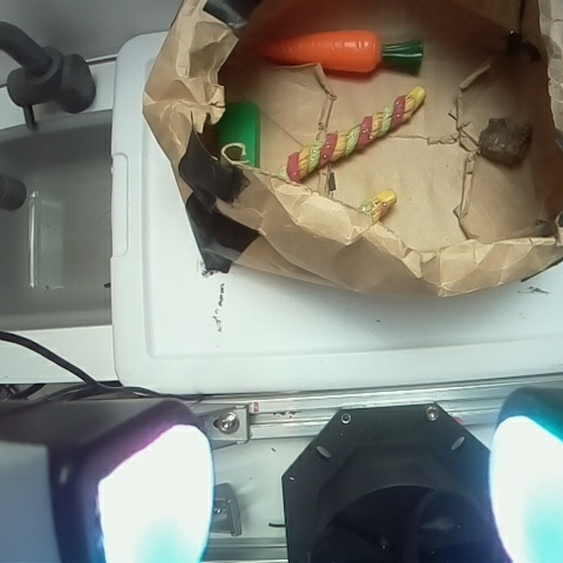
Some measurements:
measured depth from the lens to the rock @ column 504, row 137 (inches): 11
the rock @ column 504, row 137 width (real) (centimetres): 4
